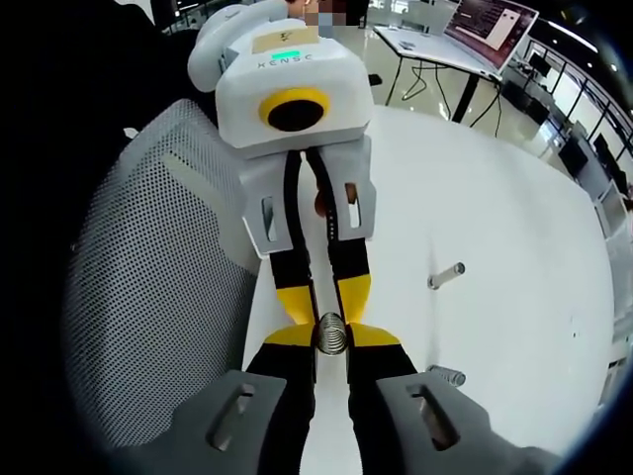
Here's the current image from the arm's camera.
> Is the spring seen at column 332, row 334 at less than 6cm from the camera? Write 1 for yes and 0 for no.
0
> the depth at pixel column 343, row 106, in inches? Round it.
Around 3in
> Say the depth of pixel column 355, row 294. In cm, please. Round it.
Around 12cm
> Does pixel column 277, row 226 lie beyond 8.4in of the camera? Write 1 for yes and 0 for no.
0
